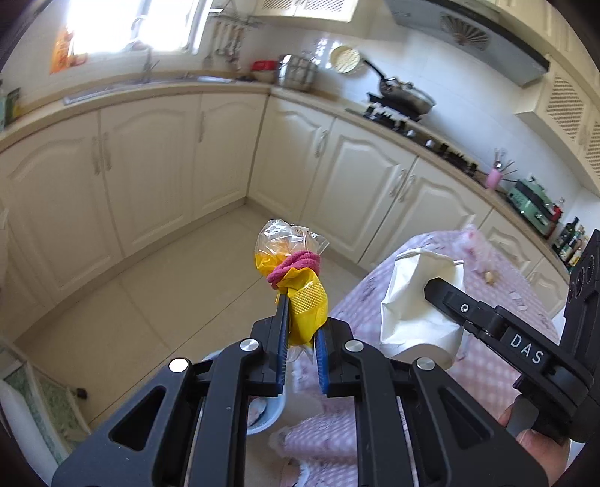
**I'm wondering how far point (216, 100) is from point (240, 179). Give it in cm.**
55.3 centimeters

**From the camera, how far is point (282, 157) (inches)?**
47.2 inches

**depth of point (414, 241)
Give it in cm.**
42.5 centimeters

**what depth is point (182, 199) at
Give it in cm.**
100.4 centimeters

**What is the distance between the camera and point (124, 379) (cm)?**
55.4 centimeters

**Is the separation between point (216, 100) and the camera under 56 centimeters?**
no

